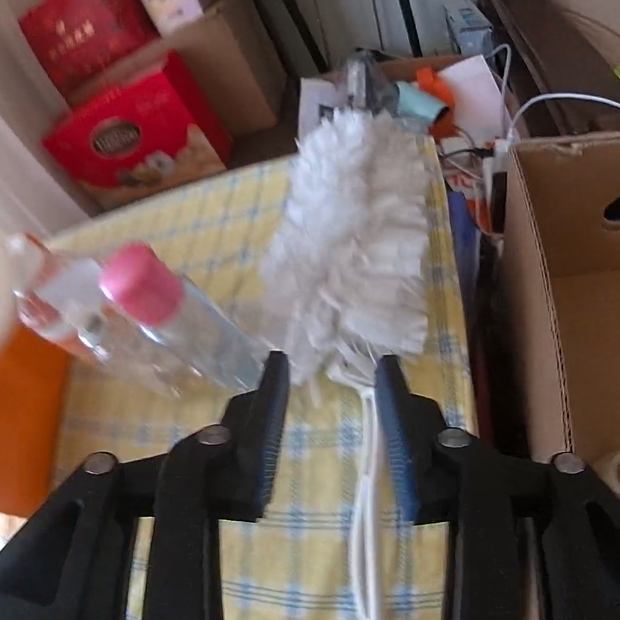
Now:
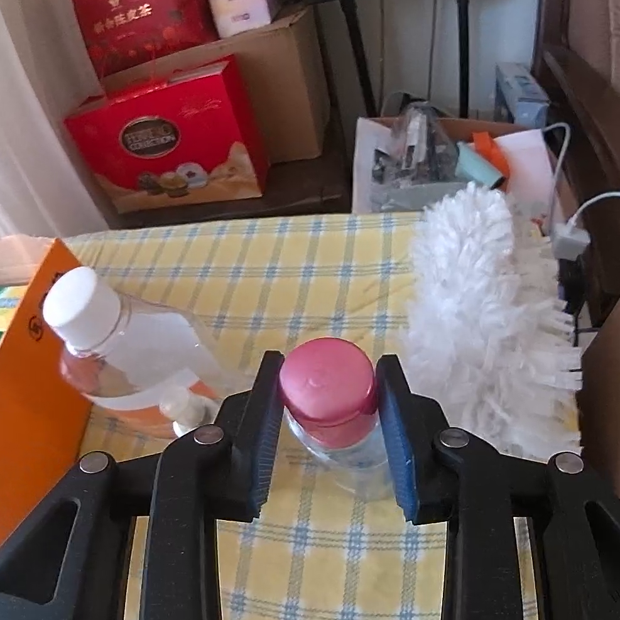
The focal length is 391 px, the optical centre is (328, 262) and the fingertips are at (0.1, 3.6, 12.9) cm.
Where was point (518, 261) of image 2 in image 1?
[369, 166]
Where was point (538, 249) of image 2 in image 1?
[404, 155]
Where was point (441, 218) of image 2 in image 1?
[307, 147]
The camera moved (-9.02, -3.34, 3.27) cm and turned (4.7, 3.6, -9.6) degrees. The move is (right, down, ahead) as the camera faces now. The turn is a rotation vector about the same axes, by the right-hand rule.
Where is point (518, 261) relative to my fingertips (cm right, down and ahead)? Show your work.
In image 1: (369, 166)
Lens distortion: too large to triangulate
Depth by eye ≈ 20.6 cm
Right of the camera ≈ 11.0 cm
Down from the camera ≈ -0.1 cm
Offset = (right, down, depth) − fingertips = (11.0, -0.1, 20.6) − (0.1, 3.6, 12.9) = (10.9, -3.7, 7.7) cm
Is that point where the fingertips would close? no
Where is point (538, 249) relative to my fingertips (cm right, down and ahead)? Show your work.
In image 1: (404, 155)
Lens distortion: too large to triangulate
Depth by eye ≈ 22.2 cm
Right of the camera ≈ 13.4 cm
Down from the camera ≈ -0.8 cm
Offset = (right, down, depth) − fingertips = (13.4, -0.8, 22.2) − (0.1, 3.6, 12.9) = (13.3, -4.4, 9.3) cm
Is that point where the fingertips would close? no
